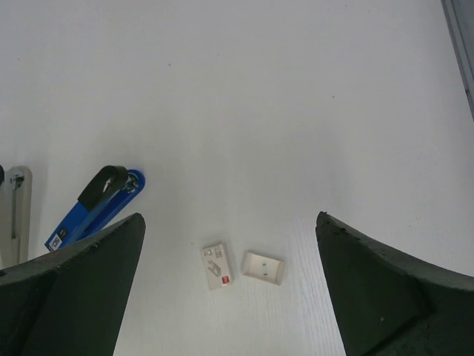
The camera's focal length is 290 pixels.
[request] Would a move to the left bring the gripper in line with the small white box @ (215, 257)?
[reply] Yes.
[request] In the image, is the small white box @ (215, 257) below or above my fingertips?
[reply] Below.
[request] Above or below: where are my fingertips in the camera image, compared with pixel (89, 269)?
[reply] Above.
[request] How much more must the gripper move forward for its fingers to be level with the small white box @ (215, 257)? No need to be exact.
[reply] 9 cm.
